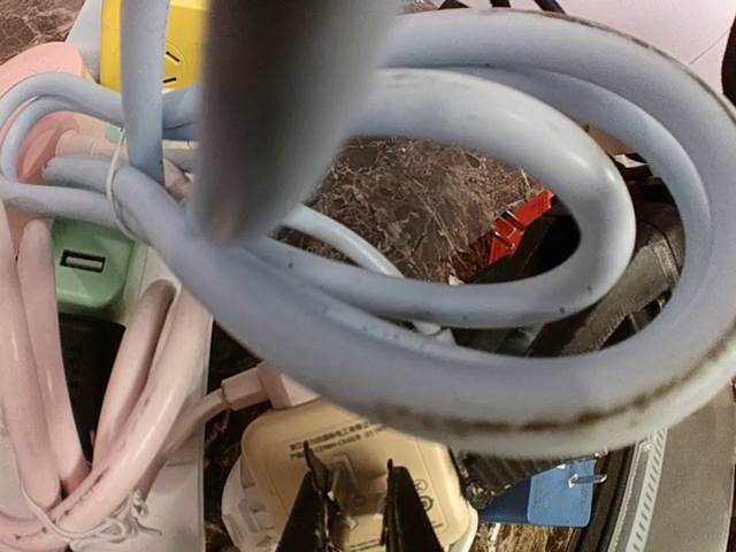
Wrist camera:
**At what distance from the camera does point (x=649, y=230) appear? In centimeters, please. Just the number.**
7.7

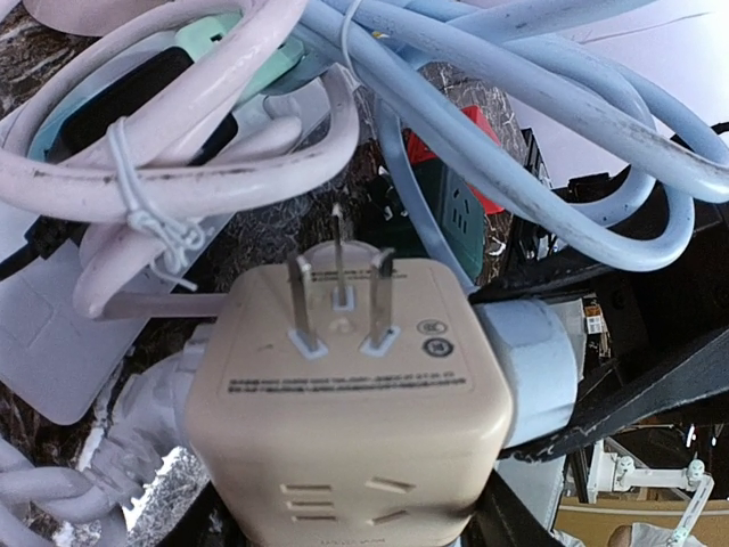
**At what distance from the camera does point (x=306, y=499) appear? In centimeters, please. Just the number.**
6.1

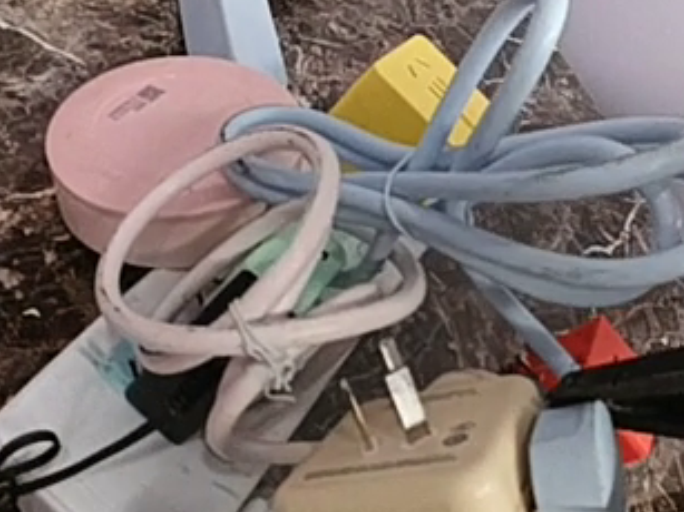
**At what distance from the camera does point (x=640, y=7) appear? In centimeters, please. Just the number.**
73.0

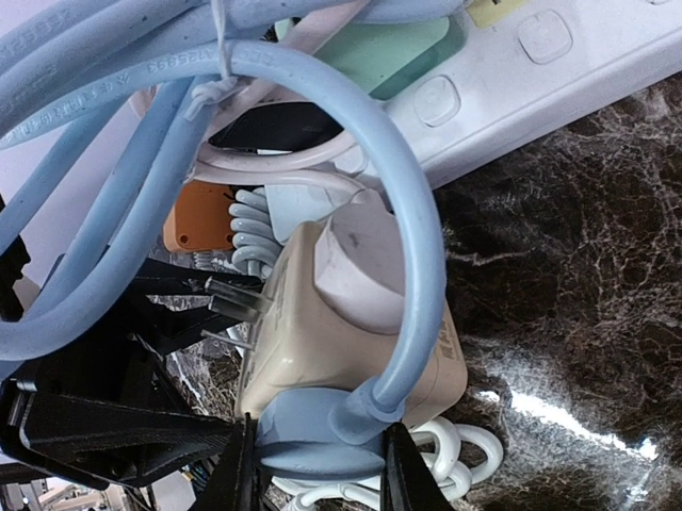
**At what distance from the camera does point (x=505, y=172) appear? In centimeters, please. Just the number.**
12.3

